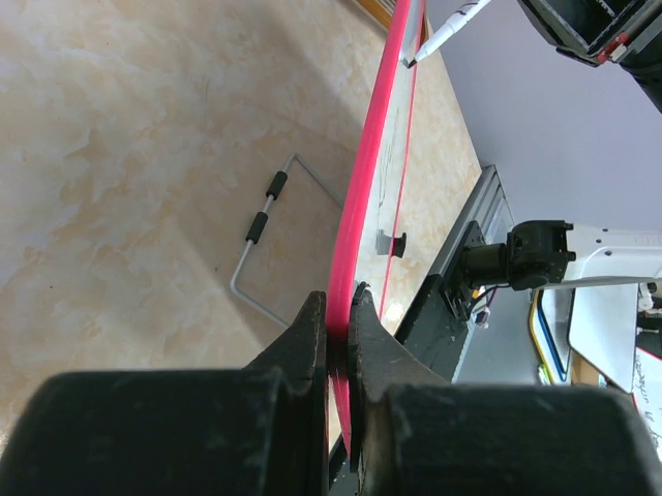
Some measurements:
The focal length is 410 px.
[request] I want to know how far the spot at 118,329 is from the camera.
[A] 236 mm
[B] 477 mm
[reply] [A] 236 mm
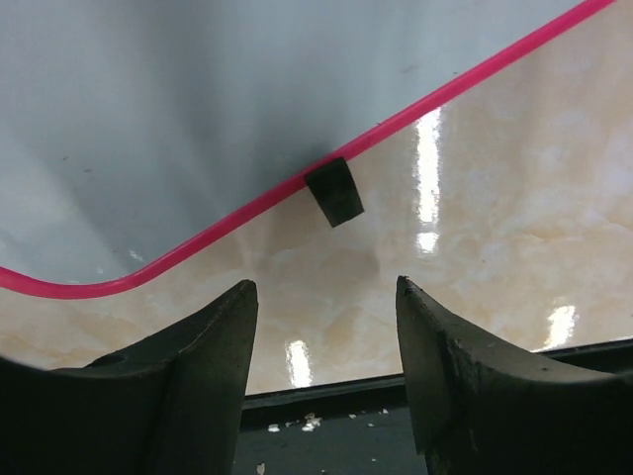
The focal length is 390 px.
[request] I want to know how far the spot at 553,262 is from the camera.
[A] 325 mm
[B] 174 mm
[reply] [B] 174 mm
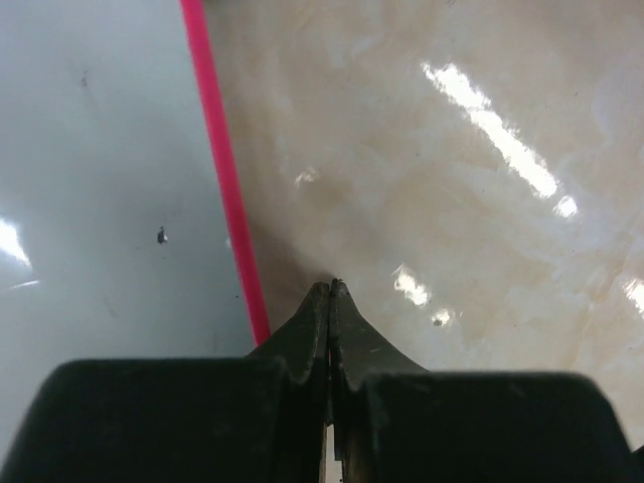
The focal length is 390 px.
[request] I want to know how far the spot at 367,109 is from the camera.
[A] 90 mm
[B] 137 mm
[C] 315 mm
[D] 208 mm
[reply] [B] 137 mm
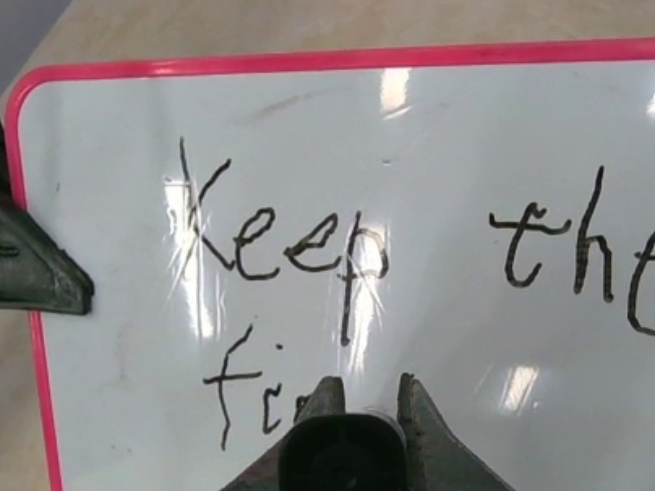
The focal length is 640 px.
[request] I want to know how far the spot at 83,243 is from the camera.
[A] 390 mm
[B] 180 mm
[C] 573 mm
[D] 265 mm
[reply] [D] 265 mm
